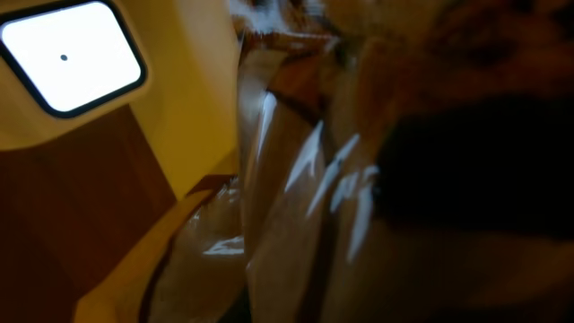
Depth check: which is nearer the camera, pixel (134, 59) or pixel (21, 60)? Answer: pixel (21, 60)
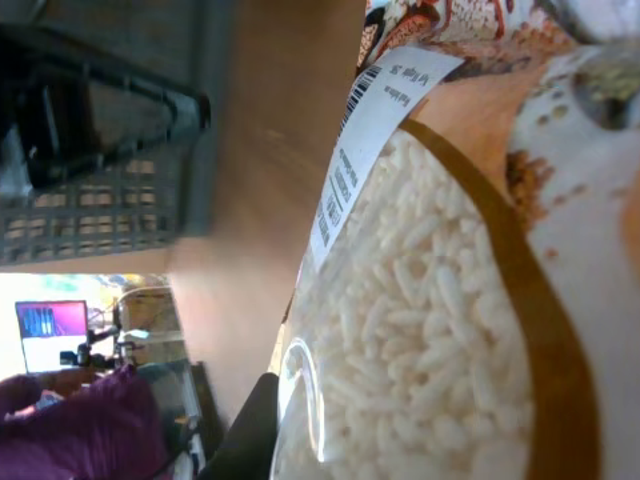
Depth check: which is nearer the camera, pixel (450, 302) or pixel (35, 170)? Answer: pixel (450, 302)
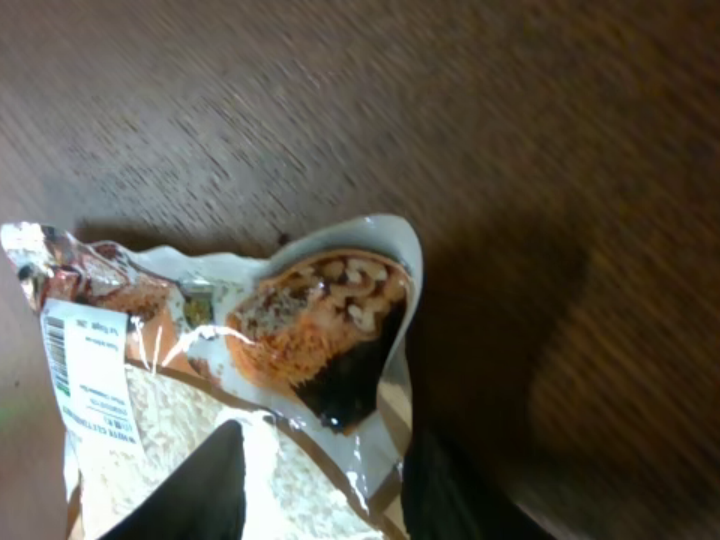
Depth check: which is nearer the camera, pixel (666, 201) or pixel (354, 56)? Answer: pixel (666, 201)
